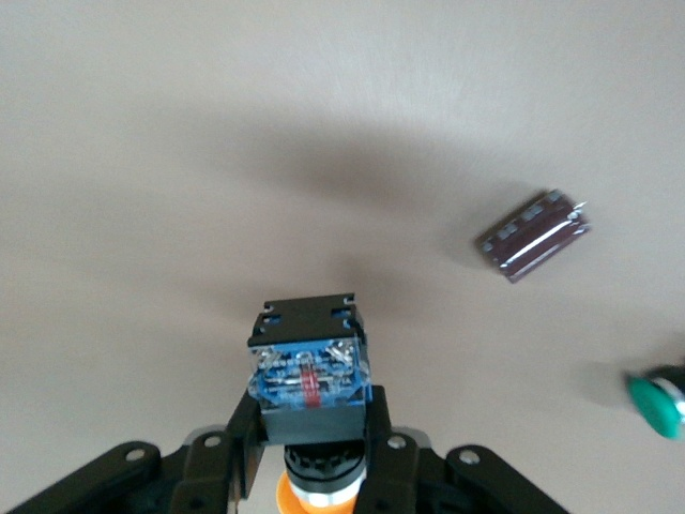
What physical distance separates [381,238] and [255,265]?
0.08 metres

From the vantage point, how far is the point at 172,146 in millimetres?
250

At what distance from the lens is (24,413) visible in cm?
32.4

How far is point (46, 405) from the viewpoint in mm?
320

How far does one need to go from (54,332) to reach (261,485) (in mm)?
196

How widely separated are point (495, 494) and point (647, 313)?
9.04 inches

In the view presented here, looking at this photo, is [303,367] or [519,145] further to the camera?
[519,145]

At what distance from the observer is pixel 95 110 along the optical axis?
0.808 ft

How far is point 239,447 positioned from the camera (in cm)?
12.2

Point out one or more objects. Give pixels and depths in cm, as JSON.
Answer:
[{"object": "blue relay", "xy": [307, 371], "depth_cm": 13.9}]

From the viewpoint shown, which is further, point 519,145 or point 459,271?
point 459,271

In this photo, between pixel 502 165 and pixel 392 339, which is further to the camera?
pixel 392 339

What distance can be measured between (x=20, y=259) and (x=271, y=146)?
19.5cm

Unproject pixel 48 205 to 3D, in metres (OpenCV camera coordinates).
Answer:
(-0.193, -0.035, 0.268)

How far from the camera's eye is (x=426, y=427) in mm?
300

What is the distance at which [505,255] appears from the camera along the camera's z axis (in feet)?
0.76

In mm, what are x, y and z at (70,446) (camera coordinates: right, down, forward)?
(-222, 151, 331)

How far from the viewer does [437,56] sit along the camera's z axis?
0.22m
